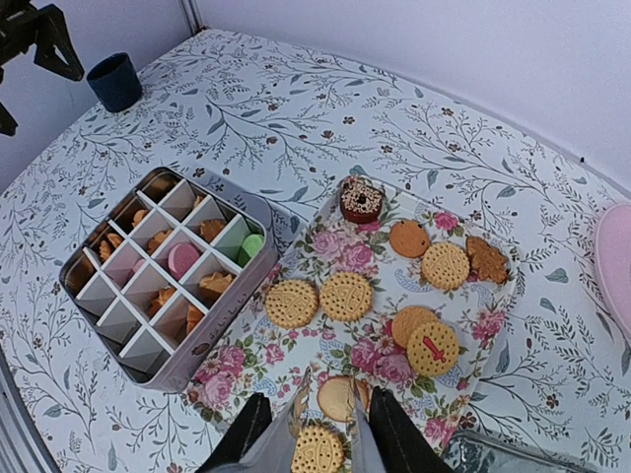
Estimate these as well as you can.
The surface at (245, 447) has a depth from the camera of 2.5 inches.
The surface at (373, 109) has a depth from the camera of 17.7 inches.
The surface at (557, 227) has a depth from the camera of 12.8 inches.
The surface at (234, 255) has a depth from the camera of 12.8 inches.
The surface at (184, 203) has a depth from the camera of 13.8 inches.
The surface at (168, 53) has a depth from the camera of 24.8 inches.
